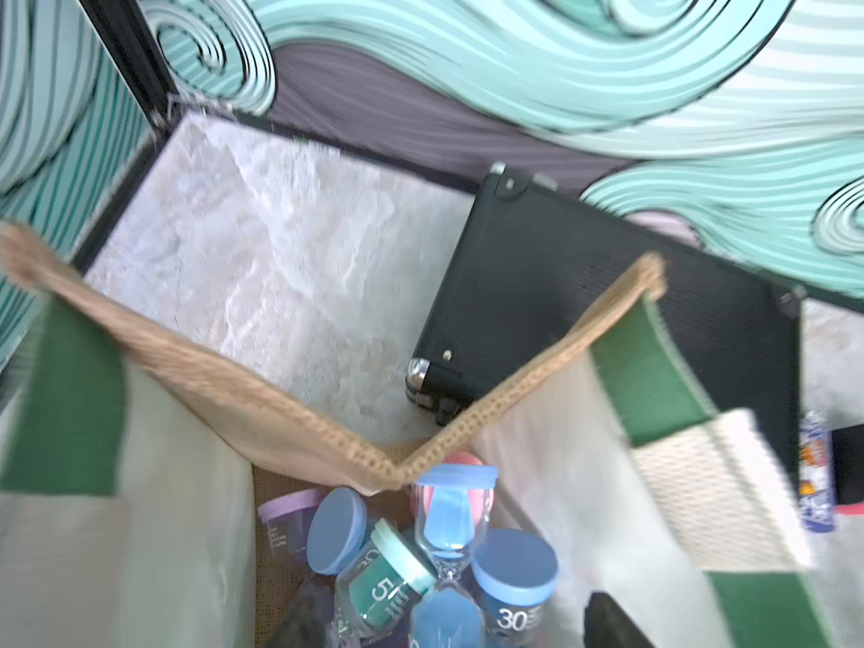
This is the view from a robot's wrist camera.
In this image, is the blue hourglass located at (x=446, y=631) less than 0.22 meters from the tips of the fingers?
Yes
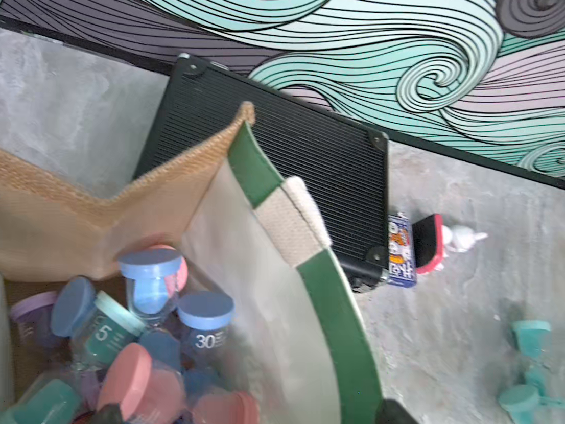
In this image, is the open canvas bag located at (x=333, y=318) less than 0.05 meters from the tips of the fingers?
No
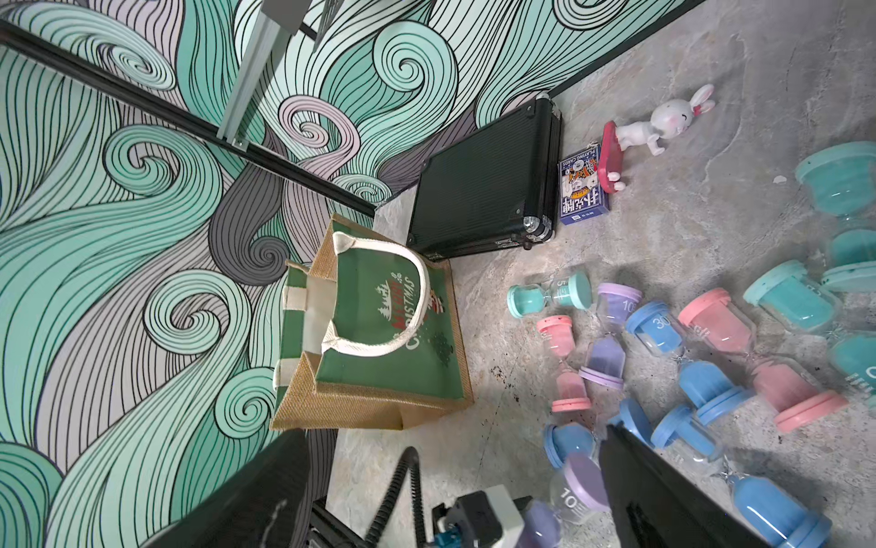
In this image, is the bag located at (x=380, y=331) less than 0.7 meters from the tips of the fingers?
Yes
